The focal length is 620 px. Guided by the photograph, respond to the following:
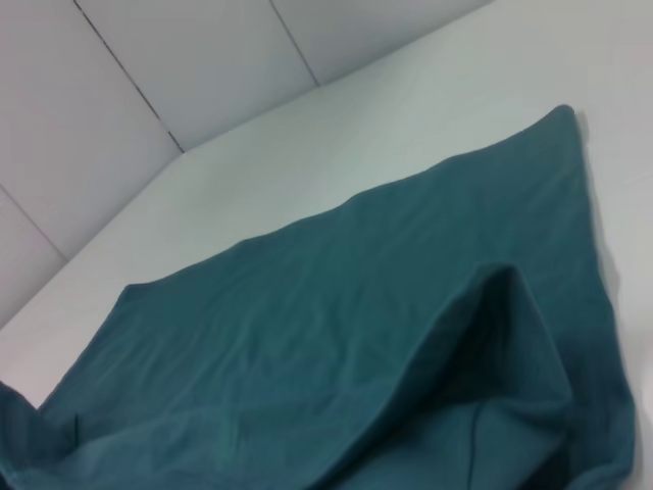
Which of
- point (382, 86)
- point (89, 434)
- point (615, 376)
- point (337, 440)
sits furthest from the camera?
point (382, 86)

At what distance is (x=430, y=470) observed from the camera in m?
0.290

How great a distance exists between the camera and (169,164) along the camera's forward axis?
53.35 inches

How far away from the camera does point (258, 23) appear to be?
1.126m

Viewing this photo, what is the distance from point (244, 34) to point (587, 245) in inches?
36.67

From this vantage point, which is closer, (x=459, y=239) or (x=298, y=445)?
(x=298, y=445)

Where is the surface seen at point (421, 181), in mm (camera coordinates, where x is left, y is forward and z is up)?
(-82, 562, 61)

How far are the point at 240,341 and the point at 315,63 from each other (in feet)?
2.480

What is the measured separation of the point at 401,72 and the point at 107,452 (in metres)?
0.679

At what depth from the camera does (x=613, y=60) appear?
1.829 ft

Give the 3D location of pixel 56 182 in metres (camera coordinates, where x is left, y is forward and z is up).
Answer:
(0.504, 1.142, 0.120)

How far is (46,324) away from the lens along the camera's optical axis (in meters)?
0.854

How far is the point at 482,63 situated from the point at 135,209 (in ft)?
2.326

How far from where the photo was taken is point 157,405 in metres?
0.480

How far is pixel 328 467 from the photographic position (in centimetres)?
32.2

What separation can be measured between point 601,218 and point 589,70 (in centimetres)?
24.6

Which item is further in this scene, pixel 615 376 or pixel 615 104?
pixel 615 104

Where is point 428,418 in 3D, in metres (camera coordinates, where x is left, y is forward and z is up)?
(-0.049, 0.318, -0.087)

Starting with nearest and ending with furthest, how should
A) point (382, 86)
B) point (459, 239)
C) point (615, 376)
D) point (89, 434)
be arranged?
point (615, 376)
point (459, 239)
point (89, 434)
point (382, 86)

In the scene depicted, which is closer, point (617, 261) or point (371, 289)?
point (617, 261)

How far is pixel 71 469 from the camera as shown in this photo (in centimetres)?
46.6

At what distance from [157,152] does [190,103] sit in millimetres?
133

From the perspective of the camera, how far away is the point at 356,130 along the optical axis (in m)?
0.810
